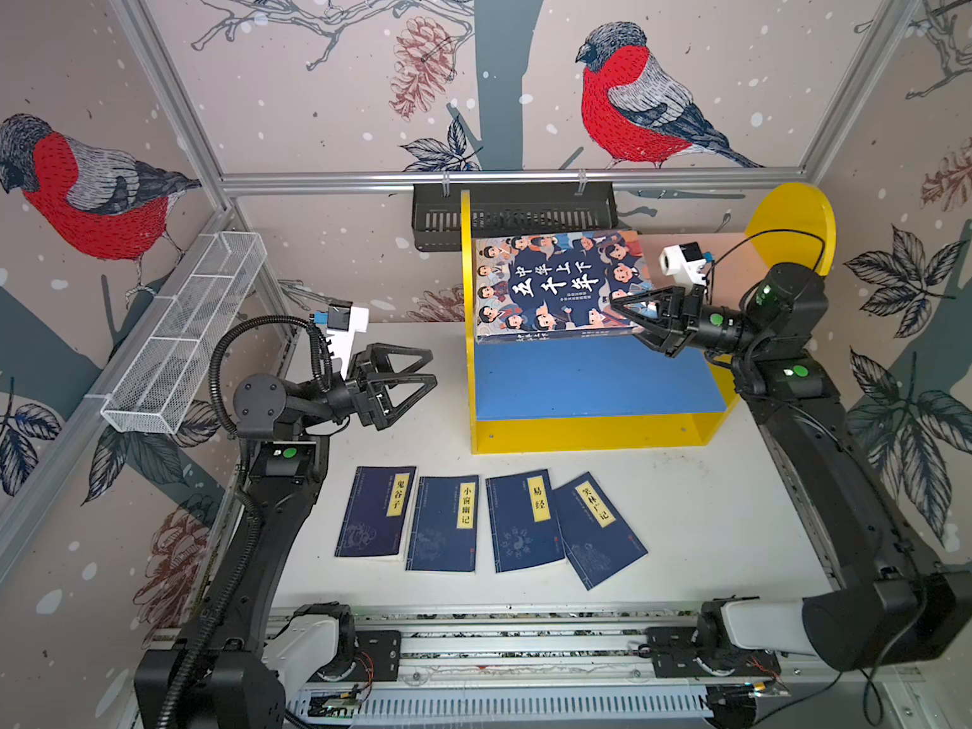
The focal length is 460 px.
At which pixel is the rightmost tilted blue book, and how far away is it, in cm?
(594, 535), 85.8 cm
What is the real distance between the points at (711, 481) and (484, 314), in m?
0.648
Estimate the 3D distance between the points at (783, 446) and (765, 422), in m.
0.032
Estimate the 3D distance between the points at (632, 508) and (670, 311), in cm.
48.2
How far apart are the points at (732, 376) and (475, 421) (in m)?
0.472
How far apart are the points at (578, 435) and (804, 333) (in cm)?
54.5
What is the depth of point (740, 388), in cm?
54.1
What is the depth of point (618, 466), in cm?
96.5
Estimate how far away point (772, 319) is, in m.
0.520
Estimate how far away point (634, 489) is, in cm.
92.5
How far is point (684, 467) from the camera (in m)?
0.971
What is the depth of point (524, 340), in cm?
61.2
